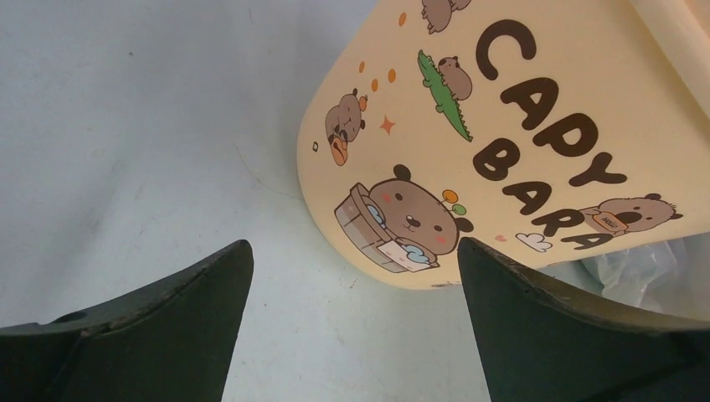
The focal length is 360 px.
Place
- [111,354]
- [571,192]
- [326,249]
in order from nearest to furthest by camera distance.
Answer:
1. [111,354]
2. [571,192]
3. [326,249]

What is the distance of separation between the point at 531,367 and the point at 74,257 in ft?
0.727

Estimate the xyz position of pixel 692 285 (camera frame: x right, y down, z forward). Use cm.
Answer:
(42.8, 10.5, 45.5)

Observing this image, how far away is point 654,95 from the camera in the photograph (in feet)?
0.366

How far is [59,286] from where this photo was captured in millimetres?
184

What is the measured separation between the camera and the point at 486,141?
0.151 meters

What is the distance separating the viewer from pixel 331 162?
227 mm

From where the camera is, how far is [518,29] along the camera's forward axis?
12.5 cm

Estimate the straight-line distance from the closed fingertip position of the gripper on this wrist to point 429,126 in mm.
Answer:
65

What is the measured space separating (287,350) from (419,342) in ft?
0.388

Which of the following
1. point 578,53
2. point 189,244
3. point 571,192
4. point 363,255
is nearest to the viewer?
point 578,53

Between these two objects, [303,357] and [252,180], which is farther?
[252,180]

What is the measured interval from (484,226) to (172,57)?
10.01 inches

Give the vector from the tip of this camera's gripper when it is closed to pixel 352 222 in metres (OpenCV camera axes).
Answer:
(-0.001, -0.005, 0.086)

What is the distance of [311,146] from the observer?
0.245m

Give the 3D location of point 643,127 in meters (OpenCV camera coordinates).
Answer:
(0.095, -0.025, 0.118)

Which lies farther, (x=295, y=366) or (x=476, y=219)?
(x=295, y=366)

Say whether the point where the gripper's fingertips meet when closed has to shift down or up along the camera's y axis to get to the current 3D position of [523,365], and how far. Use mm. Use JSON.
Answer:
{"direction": "down", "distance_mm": 24}

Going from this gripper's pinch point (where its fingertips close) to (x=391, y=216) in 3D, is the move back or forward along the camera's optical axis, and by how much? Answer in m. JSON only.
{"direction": "forward", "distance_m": 0.060}

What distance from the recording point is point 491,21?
5.10 inches

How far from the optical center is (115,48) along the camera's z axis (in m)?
0.248

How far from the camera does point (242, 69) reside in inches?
11.95

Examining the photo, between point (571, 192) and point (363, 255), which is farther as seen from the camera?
point (363, 255)

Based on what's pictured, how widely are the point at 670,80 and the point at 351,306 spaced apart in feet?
0.746

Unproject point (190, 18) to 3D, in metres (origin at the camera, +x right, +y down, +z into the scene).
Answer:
(-0.137, -0.152, 0.294)

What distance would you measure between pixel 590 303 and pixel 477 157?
88 mm

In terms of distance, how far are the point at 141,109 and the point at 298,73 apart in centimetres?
14.5
